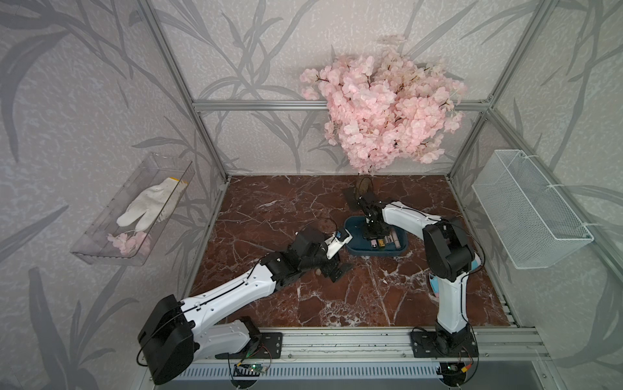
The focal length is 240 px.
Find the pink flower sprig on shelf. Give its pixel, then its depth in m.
(140, 244), 0.569 m
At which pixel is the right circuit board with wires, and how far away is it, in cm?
(454, 374), 72.1 cm
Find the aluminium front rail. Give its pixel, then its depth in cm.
(507, 344), 76.8 cm
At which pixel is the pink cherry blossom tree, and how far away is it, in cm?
(388, 107), 61.8 cm
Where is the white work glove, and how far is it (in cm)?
(152, 206), 68.3 cm
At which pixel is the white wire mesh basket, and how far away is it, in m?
(541, 232), 0.616 m
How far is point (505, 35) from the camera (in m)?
0.794
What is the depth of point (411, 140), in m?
0.710
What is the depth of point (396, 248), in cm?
96.3
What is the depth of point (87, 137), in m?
0.566
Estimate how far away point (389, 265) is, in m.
0.924
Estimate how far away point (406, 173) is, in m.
1.275
